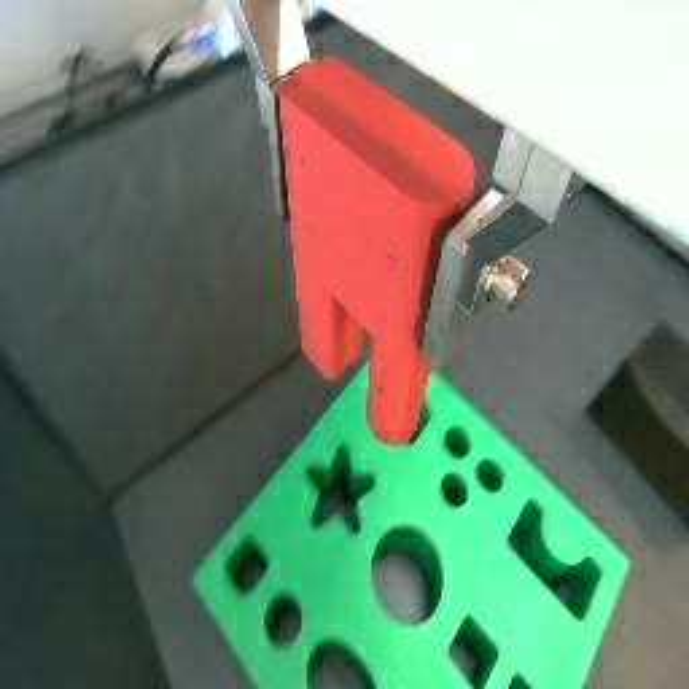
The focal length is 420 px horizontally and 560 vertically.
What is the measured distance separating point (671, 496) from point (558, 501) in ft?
0.441

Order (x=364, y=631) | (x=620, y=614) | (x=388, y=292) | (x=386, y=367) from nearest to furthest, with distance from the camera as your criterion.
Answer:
(x=388, y=292) < (x=386, y=367) < (x=364, y=631) < (x=620, y=614)

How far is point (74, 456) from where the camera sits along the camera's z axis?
35.9 cm

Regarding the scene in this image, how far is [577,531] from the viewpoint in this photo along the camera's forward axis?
318 millimetres

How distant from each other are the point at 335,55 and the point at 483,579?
0.384 meters

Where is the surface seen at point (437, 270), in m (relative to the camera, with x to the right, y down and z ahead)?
(0.030, -0.017, 0.124)

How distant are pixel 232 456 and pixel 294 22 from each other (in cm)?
31.7

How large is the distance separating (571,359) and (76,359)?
47.9 centimetres

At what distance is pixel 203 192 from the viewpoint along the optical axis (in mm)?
378

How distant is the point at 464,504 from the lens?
1.074 feet

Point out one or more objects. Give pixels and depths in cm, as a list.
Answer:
- green board (318, 571): 30.5 cm

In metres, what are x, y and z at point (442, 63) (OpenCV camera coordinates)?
(0.020, -0.040, 0.078)

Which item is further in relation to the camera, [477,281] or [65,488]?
[65,488]

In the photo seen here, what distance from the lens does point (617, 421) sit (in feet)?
1.284

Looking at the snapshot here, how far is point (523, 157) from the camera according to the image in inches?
3.69

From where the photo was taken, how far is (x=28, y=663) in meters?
0.227

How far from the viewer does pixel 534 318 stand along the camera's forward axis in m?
0.470

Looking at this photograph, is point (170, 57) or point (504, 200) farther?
point (170, 57)
